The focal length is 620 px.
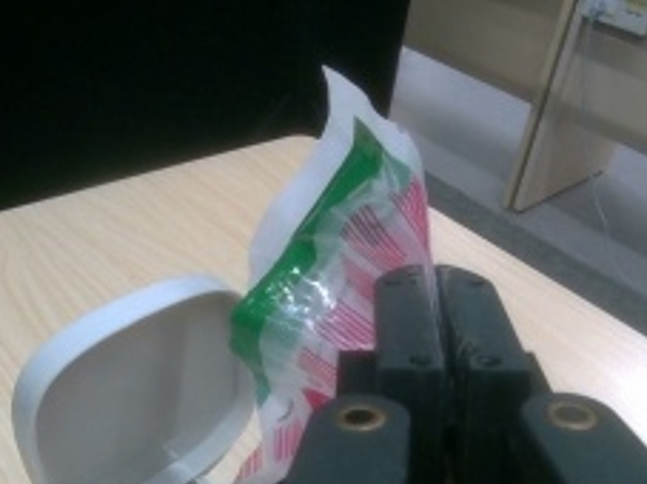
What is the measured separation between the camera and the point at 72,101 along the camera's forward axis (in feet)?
3.214

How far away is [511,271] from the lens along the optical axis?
1.682ft

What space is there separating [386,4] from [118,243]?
3.329 feet

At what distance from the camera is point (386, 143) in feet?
0.447

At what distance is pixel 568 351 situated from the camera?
1.433 ft

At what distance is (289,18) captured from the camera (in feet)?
3.961

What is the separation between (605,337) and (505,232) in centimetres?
142.7

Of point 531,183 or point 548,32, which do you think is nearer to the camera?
point 548,32

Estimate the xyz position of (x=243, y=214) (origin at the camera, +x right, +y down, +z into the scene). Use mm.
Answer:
(-67, -23, 541)

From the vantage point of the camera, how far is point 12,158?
95.4cm

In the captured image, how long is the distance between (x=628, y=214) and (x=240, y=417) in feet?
6.782

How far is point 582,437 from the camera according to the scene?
0.207 feet

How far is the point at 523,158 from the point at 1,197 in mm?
1351

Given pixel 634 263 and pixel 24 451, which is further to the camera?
pixel 634 263

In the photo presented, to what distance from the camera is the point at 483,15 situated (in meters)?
1.756

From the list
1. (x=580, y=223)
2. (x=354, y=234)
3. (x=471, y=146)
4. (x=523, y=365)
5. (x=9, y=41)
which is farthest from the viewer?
(x=471, y=146)

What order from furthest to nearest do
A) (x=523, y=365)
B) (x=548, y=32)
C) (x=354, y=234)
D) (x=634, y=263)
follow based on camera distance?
(x=634, y=263) → (x=548, y=32) → (x=354, y=234) → (x=523, y=365)

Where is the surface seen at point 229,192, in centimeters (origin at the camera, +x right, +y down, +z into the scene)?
(-8.3, -4.4, 57.1)

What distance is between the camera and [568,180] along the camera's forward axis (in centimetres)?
202.7

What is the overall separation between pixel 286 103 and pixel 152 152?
316mm

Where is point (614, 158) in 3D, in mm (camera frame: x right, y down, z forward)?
(1120, -324, 2319)

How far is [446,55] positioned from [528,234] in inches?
23.79

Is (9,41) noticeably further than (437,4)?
No
